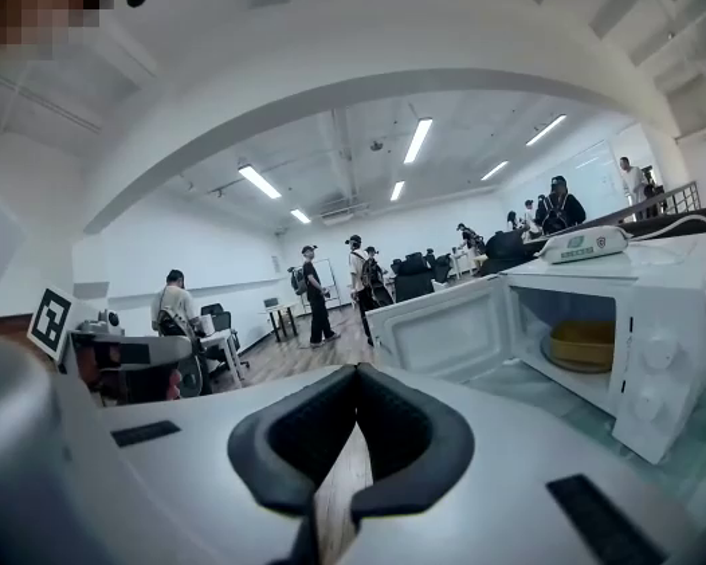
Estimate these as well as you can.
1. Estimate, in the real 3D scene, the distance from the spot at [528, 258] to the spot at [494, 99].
4.27m
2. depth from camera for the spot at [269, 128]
1.06m
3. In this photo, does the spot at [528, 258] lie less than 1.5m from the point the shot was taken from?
yes
